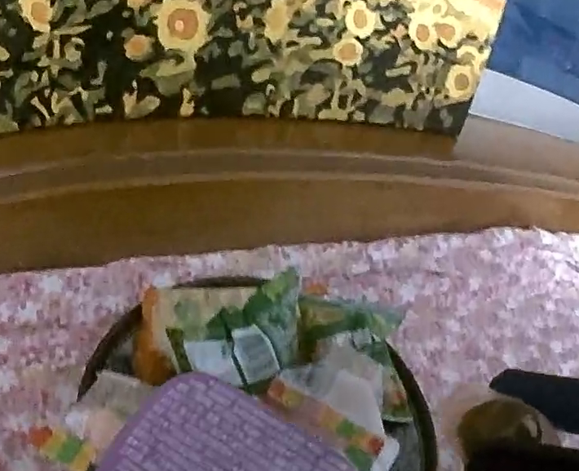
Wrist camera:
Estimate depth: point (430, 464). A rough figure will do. I'd say 0.22 meters.
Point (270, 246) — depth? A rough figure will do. 0.30 meters from the camera.
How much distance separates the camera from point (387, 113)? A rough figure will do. 0.33 meters.
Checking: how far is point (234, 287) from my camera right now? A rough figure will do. Maybe 0.26 meters.
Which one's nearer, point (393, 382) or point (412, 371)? Point (393, 382), I think.
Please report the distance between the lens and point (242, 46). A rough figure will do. Point (242, 46) sits about 0.27 meters away.
